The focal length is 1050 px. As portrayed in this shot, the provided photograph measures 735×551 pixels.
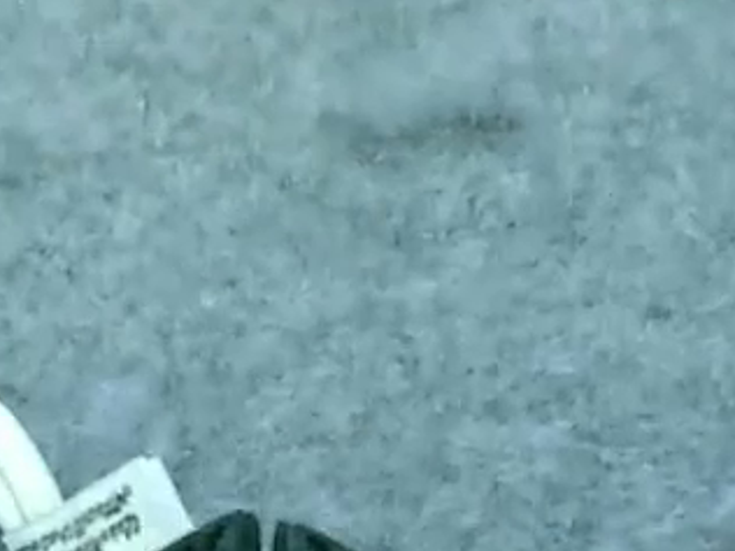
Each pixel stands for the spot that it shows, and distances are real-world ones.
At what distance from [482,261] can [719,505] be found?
5.3 cm

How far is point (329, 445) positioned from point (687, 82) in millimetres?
88

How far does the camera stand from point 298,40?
18.5cm

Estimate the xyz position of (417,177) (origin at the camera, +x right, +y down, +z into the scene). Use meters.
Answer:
(0.008, -0.016, 0.177)

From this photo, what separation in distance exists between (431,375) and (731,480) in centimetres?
4.8

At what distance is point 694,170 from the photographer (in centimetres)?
17.9

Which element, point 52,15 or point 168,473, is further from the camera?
point 52,15

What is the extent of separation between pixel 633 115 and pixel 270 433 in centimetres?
8.2

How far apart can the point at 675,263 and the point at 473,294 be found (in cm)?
3.4

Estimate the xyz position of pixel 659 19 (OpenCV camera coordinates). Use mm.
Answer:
(51, -45, 189)

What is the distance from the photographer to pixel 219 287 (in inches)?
6.67

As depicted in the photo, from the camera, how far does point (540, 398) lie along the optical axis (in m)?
0.17

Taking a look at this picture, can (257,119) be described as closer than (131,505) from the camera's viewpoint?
No

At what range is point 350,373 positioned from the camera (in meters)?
0.17

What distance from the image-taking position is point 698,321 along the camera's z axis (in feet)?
0.56

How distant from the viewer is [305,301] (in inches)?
6.66

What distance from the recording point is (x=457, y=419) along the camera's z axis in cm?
16.3

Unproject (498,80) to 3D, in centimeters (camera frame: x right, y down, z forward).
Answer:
(2.3, -3.4, 18.4)

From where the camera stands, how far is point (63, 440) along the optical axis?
0.16 m

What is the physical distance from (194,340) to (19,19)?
2.64 inches
